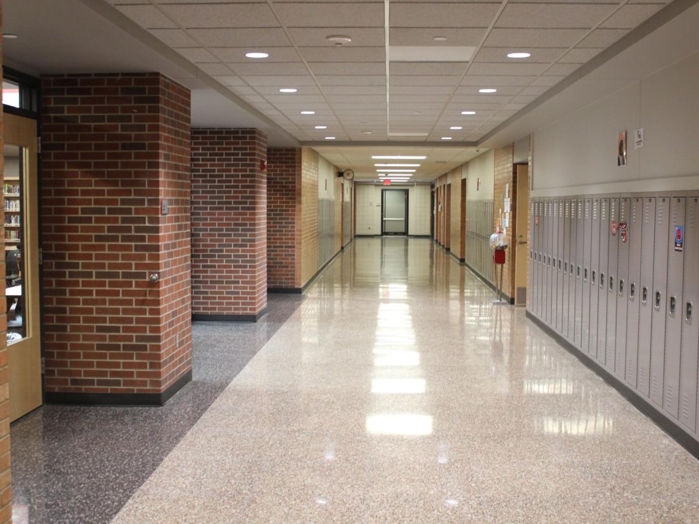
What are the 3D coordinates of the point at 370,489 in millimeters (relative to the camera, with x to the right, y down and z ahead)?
(116, 1254, 3700)

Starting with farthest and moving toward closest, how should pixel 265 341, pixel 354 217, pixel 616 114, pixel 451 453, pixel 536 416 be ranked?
pixel 354 217, pixel 265 341, pixel 616 114, pixel 536 416, pixel 451 453

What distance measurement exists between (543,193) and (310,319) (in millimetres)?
3543

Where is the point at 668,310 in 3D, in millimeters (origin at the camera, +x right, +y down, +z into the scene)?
(2222, 335, 4649)

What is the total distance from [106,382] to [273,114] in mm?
4101

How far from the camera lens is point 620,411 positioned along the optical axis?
5.17m

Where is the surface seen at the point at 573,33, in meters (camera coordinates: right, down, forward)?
(1.42, -1.45, 4.24)

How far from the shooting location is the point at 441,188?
82.5 feet

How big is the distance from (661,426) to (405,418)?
5.97 feet

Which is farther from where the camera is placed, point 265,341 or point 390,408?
point 265,341

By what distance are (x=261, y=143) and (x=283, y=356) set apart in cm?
353

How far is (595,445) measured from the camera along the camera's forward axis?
14.4ft

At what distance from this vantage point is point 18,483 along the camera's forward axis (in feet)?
12.5

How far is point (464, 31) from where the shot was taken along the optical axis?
4248 millimetres

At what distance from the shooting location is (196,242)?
919 cm

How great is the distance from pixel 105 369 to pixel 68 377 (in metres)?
0.30

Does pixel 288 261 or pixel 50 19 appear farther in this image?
pixel 288 261

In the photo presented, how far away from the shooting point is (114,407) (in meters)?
5.33

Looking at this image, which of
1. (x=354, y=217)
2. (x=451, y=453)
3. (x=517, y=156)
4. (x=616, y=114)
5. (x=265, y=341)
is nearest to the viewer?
(x=451, y=453)

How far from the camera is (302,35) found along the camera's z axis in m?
4.43

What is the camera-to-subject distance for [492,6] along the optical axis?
3725 mm

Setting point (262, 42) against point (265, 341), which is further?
point (265, 341)

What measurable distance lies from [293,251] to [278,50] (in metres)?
7.18
